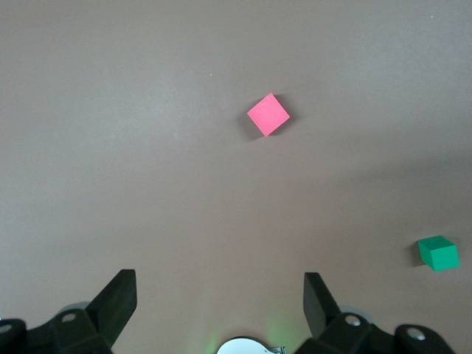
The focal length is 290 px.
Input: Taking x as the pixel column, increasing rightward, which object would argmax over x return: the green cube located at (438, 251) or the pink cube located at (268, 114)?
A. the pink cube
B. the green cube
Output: B. the green cube
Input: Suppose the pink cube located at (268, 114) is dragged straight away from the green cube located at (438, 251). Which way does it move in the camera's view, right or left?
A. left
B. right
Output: A. left
